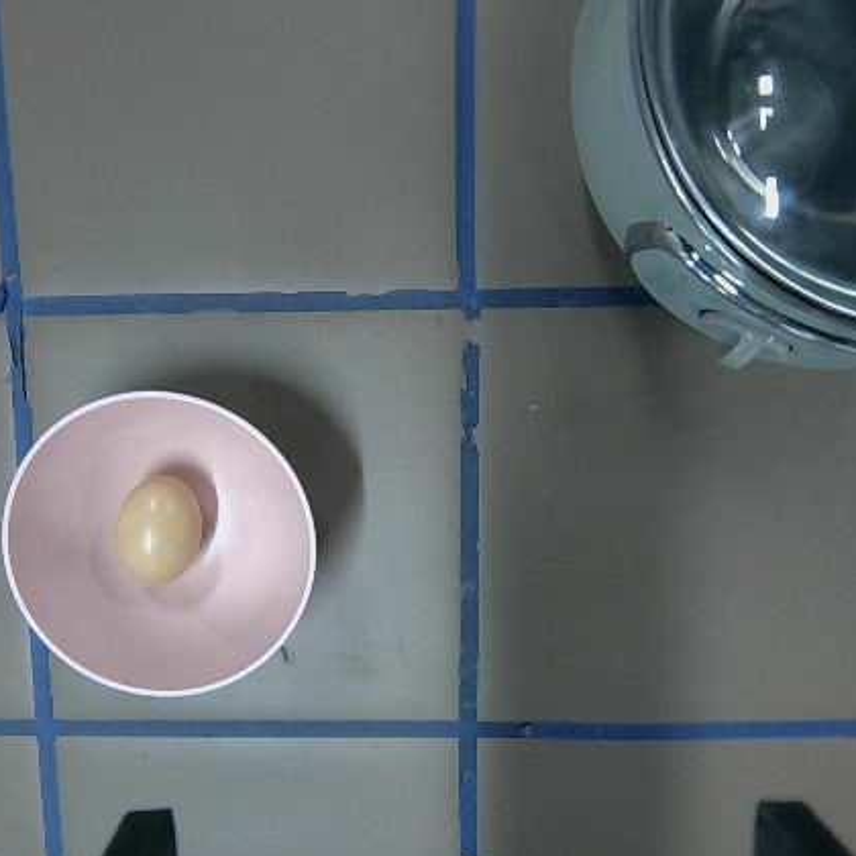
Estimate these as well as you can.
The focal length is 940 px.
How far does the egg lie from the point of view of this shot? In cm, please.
47.2 centimeters
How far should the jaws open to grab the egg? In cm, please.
4.1 centimeters
